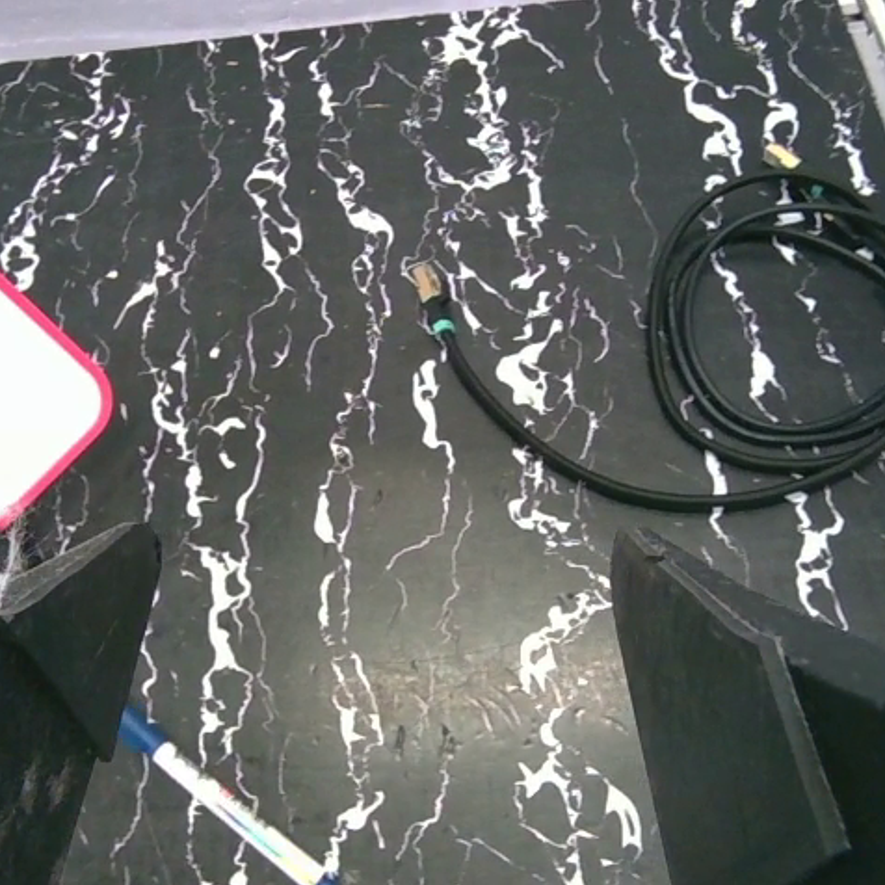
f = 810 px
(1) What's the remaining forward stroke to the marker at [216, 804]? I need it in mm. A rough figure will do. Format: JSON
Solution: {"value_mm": 28}
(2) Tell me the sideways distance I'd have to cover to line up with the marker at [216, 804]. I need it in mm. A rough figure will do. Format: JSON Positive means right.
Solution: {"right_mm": -84}
